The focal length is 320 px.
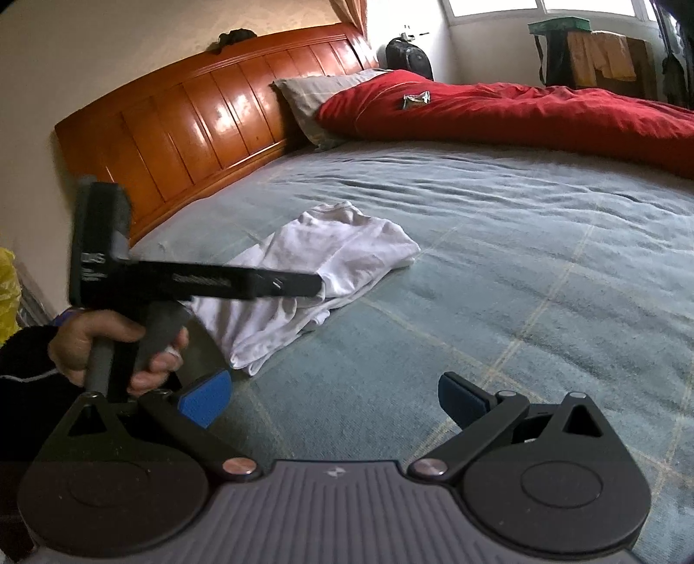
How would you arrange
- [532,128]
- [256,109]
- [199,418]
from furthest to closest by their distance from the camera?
[256,109], [532,128], [199,418]

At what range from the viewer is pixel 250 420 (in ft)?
0.834

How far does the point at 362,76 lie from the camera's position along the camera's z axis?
4.109ft

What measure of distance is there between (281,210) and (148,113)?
2.541ft

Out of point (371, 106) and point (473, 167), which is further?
point (371, 106)

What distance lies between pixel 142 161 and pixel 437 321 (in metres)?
1.101

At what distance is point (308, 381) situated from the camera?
26.6 cm

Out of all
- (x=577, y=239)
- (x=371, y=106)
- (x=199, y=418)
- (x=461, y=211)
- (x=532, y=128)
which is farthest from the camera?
(x=371, y=106)

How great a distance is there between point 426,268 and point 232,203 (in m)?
0.635

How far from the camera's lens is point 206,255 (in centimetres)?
57.3

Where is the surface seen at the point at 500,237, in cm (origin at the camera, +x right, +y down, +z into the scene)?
(19.4, -7.1, 34.9)

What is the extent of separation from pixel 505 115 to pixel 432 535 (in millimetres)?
788

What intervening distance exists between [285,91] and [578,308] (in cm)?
127.8

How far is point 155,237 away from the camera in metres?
0.856

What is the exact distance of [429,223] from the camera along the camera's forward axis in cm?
42.1

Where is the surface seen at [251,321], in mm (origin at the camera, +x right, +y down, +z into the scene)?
(-84, 24, 307)

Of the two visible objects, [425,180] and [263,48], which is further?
[263,48]

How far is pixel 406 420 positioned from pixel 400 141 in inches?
33.06

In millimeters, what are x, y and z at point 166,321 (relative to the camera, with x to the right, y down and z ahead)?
(-117, 17, 199)

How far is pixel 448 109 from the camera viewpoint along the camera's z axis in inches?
27.41

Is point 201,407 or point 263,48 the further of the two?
point 263,48

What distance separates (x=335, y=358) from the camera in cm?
27.7

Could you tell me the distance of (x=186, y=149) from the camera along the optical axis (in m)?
0.986
